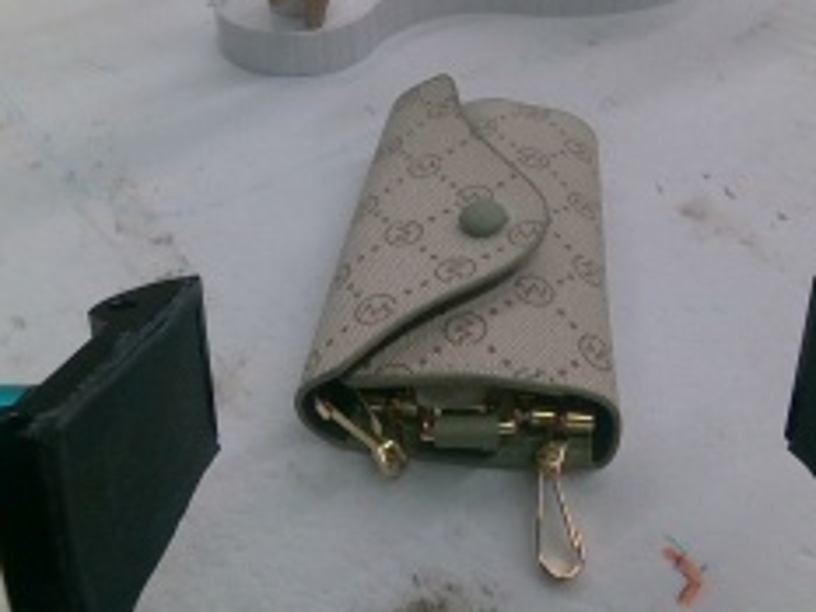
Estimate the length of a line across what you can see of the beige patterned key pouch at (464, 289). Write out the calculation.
Real size ~ 6.1 cm
Endpoints: (340, 252), (608, 333)
Apparent size = sqrt((608 - 340)**2 + (333 - 252)**2) = 280 px
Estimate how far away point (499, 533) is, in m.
0.151
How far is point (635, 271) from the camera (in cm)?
20.3
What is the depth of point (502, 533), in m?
0.151
